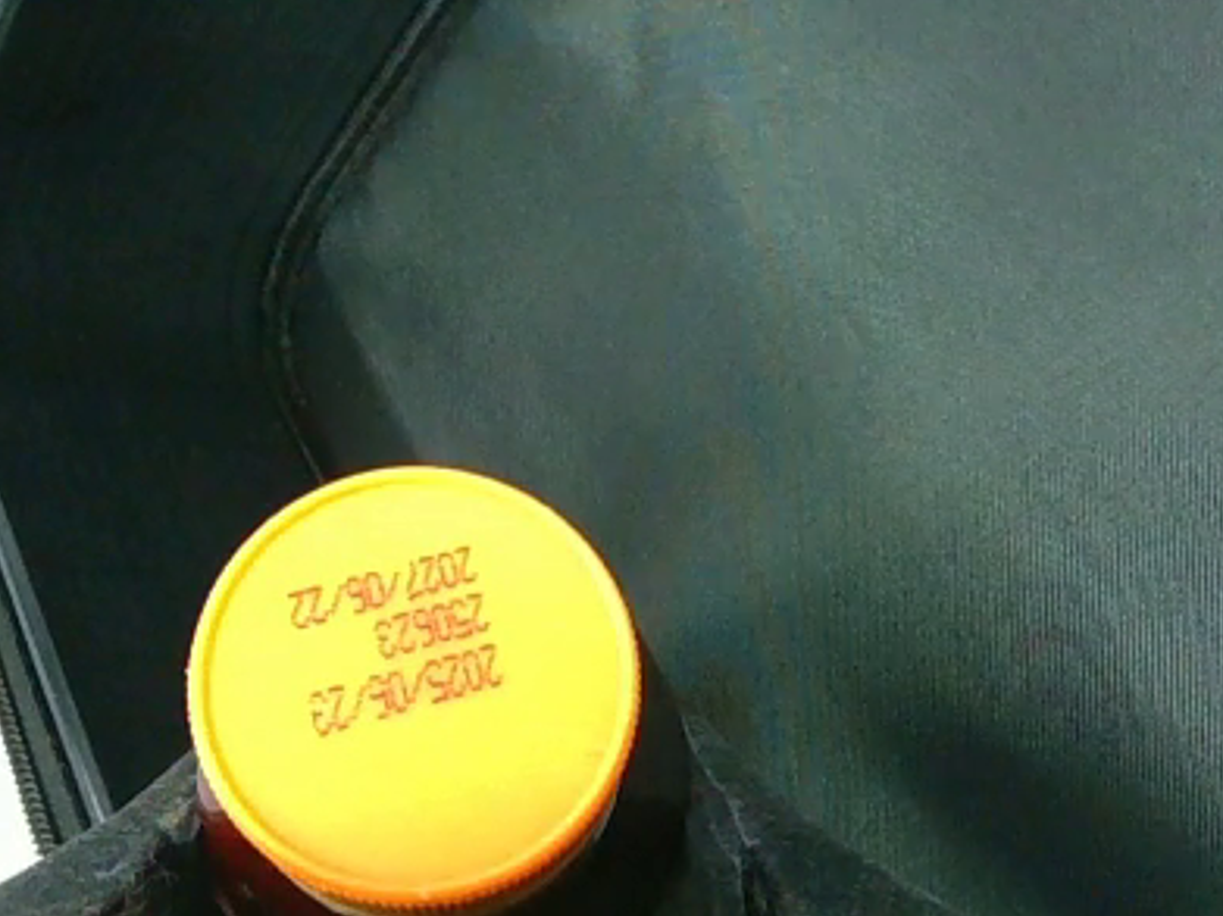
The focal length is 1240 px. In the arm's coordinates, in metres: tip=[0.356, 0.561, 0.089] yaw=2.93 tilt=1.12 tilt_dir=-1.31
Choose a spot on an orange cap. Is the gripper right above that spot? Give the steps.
Orange cap: at (414, 664)
Going straight down, the gripper lands at: (725, 711)
Offset right in the image ≈ 0.033 m (as if seen from straight overhead; perspective puts the point's pixel left of the landing spot)
Offset up in the image ≈ 0.010 m
Image right, in the arm's axes = (cos(yaw), sin(yaw)) = (cos(2.93), sin(2.93)) = (-0.978, 0.210)
Image up, in the arm's axes = (-sin(yaw), cos(yaw)) = (-0.210, -0.978)
Move = offset right · image right + offset up · image up = 0.033 · (-0.978, 0.210) + 0.010 · (-0.210, -0.978) = (-0.034, -0.003) m
Target = tip + move = (0.356, 0.561) + (-0.034, -0.003) = (0.322, 0.558) m
Distance to move = √((-0.034)² + (-0.003)²) = 0.034 m
Lined up (within 0.02 m)? 0.034 ≥ 0.02, so no
